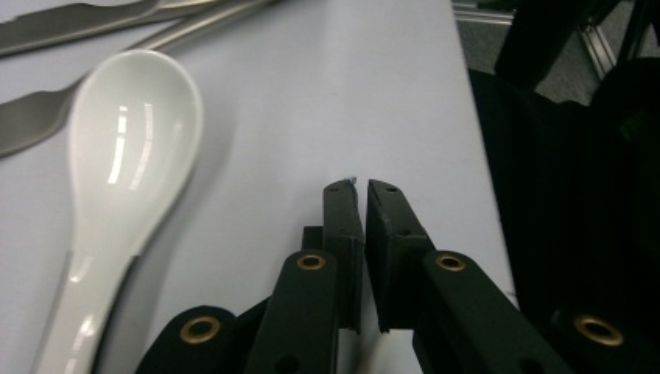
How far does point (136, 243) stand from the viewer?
97mm

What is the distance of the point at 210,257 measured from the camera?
0.109m

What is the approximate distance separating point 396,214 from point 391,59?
0.305ft

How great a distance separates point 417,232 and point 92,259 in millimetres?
89

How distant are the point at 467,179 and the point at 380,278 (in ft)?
0.217

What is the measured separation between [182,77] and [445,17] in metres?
0.125

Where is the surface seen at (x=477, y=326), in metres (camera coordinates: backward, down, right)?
(-0.053, 0.022, 0.023)

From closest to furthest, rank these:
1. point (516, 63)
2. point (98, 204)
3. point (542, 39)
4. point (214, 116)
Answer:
point (98, 204) < point (214, 116) < point (542, 39) < point (516, 63)

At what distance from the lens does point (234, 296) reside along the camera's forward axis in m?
0.104

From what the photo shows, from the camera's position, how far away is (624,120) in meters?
0.209

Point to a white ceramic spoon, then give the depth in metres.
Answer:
(133,148), 0.111 metres

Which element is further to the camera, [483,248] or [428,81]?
[428,81]

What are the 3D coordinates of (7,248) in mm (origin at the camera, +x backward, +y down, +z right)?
(-107, 19, -103)

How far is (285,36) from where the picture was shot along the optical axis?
15.2cm

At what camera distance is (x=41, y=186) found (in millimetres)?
116

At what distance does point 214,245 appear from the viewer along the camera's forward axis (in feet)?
0.363

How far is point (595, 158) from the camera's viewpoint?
196 millimetres

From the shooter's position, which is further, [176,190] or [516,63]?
[516,63]
